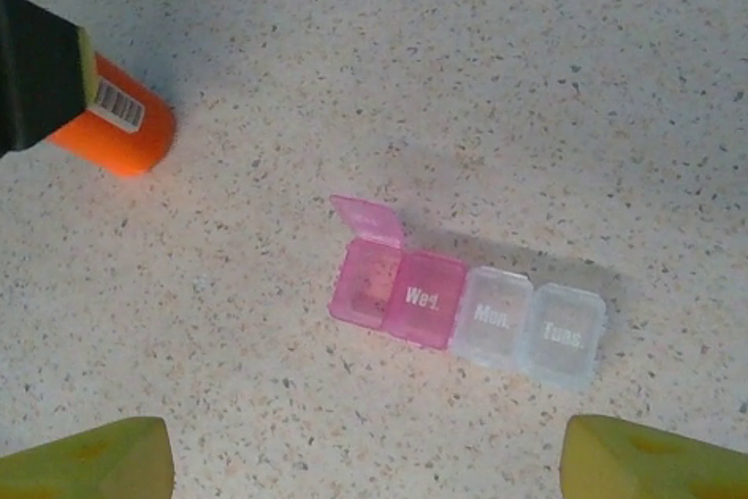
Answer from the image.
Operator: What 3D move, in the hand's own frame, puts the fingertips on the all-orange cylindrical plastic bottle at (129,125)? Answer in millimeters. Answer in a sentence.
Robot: It's 120 mm to the left, 27 mm down and 240 mm forward.
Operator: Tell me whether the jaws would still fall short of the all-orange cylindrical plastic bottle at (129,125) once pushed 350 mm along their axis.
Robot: no
